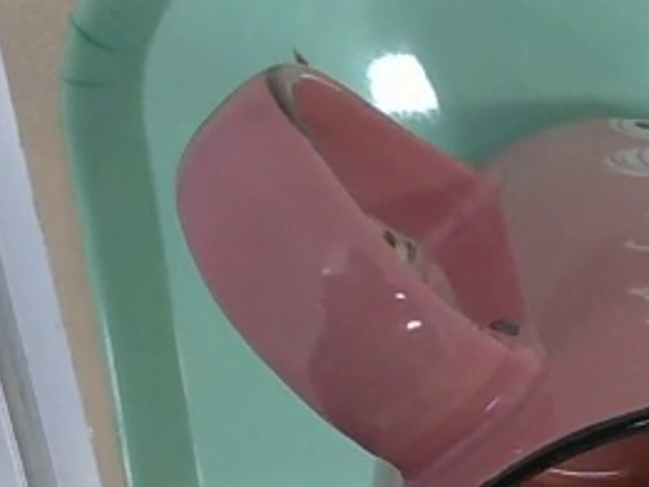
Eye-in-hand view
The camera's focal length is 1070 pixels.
<question>Is the camera more than 5.7 cm away from the point at x=426, y=341? Write 1 for yes and 0 for no.</question>
<answer>1</answer>
<question>Looking at this photo, what's the depth of the point at x=414, y=80? Roughly is fine. Answer in a sentence.</question>
<answer>The point at x=414, y=80 sits about 22 cm away.</answer>
<question>I want to know how far the point at x=391, y=78 is from the point at x=324, y=214. Roughly is fine. Tell me briefly.</question>
<answer>Looks like 11 cm.</answer>
<question>Does the camera see the point at x=324, y=214 at a greater distance than the point at x=391, y=78? Write 1 for yes and 0 for no.</question>
<answer>0</answer>
